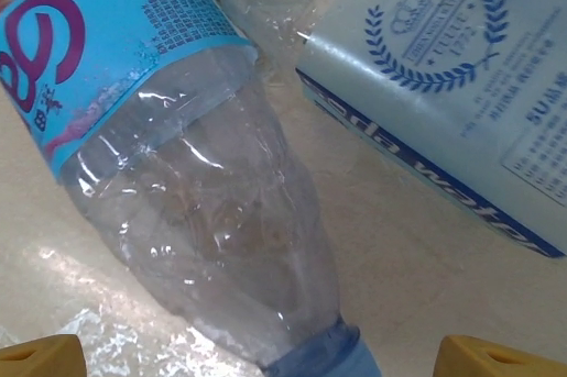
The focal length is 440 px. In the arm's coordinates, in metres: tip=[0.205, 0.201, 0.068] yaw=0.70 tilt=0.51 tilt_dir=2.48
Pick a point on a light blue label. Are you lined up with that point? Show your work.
Light blue label: at (132, 35)
Going straight down, the gripper lands at: (279, 301)
Gap right in the picture ≈ -0.031 m
Gap up in the picture ≈ 0.073 m
Picture right, in the arm's axes = (cos(yaw), sin(yaw)) = (cos(0.70), sin(0.70)) = (0.765, 0.644)
Picture up, in the arm's axes = (-sin(yaw), cos(yaw)) = (-0.644, 0.765)
Move = gap right × picture right + gap up × picture up = -0.031 × (0.765, 0.644) + 0.073 × (-0.644, 0.765) = (-0.071, 0.036) m
New position = tip + move = (0.205, 0.201) + (-0.071, 0.036) = (0.134, 0.237) m
Length of the move = √((-0.071)² + 0.036²) = 0.080 m
Lined up (within 0.02 m)? 0.080 ≥ 0.02, so no
